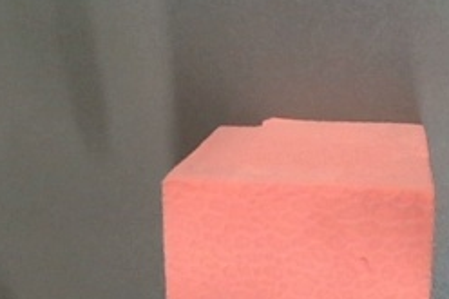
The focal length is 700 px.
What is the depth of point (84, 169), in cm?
22.1
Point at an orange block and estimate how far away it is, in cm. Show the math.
Position in the image: (297, 223)
Opposite edges: (168, 271), (430, 279)
Size in pixels = sqrt((430 - 168)**2 + (279 - 271)**2) = 262 px
True size ~ 5.8 cm
Distance = focal length * true size / size in pixels = 700 * 5.8 / 262 = 15.5 cm
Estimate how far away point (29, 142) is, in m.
0.221
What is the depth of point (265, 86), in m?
0.210
